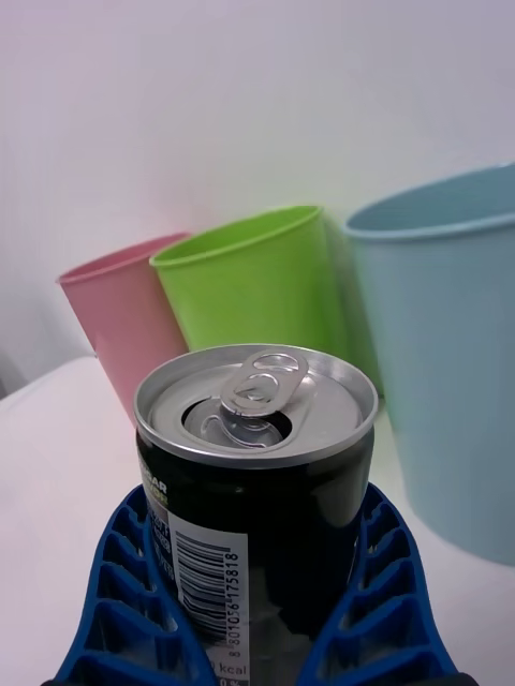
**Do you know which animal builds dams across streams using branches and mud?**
Beavers build dams across streams using branches and mud.

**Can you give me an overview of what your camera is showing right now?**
An opened dark drink can with a silver top is between the blue fingers of my gripper. Behind it, a pink, a green and a light blue bin stand in a row on a white surface. The background is a plain, pale wall.

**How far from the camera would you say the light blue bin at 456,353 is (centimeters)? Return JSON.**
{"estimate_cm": 21}

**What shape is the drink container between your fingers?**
A cylinder

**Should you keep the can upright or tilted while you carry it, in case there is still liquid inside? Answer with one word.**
Upright

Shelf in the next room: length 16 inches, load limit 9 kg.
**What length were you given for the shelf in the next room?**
The shelf in the next room is 16 inches long.

